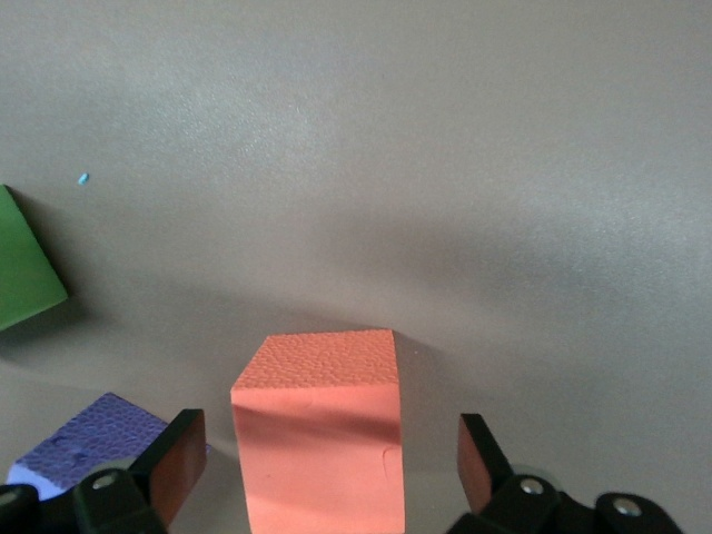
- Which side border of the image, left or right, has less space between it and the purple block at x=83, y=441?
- left
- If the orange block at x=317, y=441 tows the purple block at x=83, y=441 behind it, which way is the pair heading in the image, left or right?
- right
